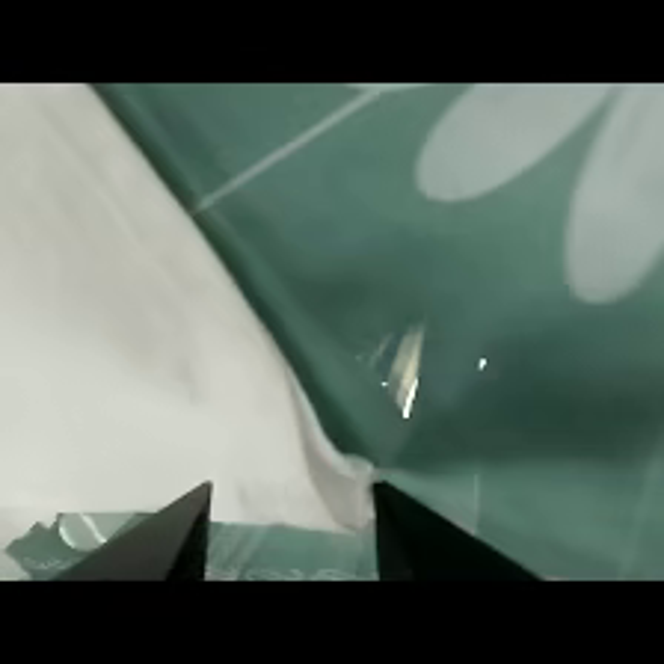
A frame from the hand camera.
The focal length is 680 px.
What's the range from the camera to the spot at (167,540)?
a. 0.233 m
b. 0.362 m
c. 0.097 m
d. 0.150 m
d

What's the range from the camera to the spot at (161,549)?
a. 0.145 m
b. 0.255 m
a

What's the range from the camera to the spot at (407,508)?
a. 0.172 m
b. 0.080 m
a

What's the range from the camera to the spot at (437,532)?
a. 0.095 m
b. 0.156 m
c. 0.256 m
b

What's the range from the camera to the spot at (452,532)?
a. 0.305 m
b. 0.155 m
b

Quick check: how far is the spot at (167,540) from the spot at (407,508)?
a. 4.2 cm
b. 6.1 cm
b

